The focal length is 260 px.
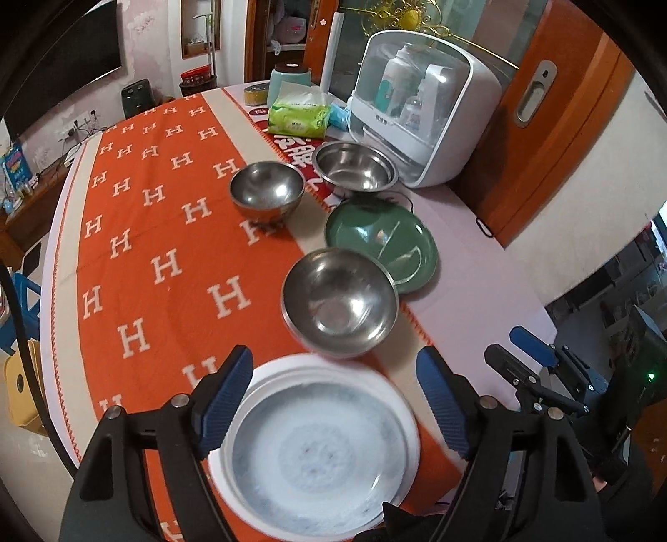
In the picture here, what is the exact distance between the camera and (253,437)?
0.222m

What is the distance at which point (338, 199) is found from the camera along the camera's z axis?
41.8cm

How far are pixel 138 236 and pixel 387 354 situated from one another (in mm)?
414

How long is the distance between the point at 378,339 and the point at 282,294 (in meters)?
0.107

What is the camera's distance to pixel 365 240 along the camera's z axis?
0.379 metres

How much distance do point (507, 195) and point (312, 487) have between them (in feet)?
1.858

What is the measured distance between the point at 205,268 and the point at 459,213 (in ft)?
1.539

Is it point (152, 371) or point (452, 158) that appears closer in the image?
point (152, 371)

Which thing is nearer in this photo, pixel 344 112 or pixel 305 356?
pixel 305 356

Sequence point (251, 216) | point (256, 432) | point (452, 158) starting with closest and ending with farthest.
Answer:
point (256, 432), point (251, 216), point (452, 158)

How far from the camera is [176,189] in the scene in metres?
0.378

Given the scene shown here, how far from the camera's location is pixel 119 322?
0.843ft

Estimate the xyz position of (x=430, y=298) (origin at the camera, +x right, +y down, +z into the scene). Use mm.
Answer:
(141, 22, 354)

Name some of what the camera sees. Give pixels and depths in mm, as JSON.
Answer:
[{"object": "white sterilizer cabinet", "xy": [421, 109], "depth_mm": 340}, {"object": "wider steel bowl", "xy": [357, 167], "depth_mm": 448}, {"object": "green plate", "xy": [382, 246], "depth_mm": 377}, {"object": "orange H-patterned cloth", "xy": [159, 234], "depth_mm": 331}, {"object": "white plate", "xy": [317, 450], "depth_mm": 229}, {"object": "teal canister", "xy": [291, 77], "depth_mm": 453}]

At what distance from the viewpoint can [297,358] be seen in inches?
10.50

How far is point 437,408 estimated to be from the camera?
8.9 cm

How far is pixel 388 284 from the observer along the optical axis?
27.5 centimetres

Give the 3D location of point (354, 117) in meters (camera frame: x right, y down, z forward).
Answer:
(0.047, -0.358, 0.471)
